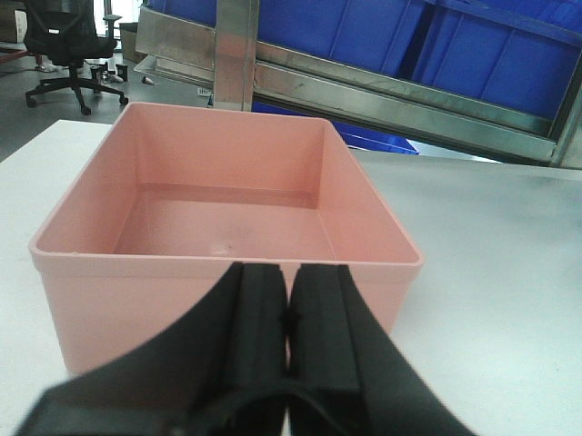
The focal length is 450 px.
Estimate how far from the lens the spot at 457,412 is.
The estimated depth of the spot at 457,412 from the camera is 0.311 m.
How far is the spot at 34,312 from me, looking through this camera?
Measured from the camera, the spot at 34,312 is 0.338 m away.
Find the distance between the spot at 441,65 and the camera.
The spot at 441,65 appears at a camera distance of 0.756 m.
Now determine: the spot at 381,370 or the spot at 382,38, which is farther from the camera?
Comparing how far the spot at 381,370 and the spot at 382,38 are from the camera, the farther is the spot at 382,38.
